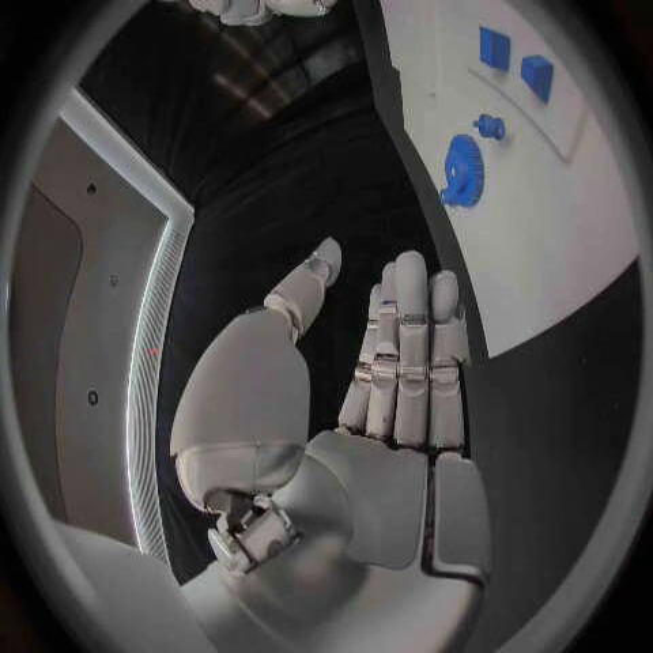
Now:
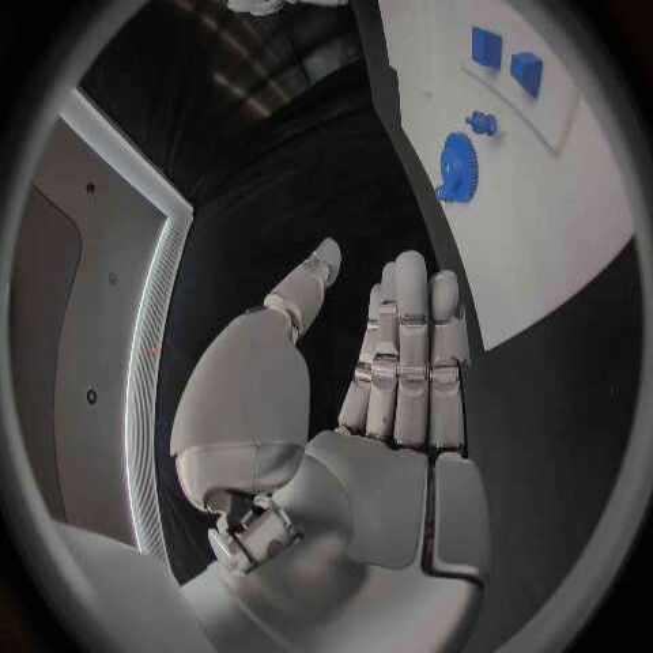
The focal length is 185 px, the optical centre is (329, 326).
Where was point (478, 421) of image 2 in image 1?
[480, 424]
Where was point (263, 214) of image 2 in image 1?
[264, 215]
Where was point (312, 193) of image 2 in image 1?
[313, 194]
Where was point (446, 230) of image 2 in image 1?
[449, 233]
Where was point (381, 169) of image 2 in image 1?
[382, 170]
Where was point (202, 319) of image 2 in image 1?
[202, 320]
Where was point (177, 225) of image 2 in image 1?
[178, 226]
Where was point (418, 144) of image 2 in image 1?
[421, 146]
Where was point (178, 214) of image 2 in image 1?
[179, 215]
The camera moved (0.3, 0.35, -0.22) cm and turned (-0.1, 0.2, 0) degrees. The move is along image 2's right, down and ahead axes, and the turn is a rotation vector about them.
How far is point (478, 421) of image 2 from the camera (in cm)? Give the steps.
In image 1: (480, 424)
Lens distortion: too large to triangulate
Estimated depth: about 20.6 cm
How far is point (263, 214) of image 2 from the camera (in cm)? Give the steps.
In image 1: (264, 215)
Lens distortion: too large to triangulate
Estimated depth: about 108.8 cm
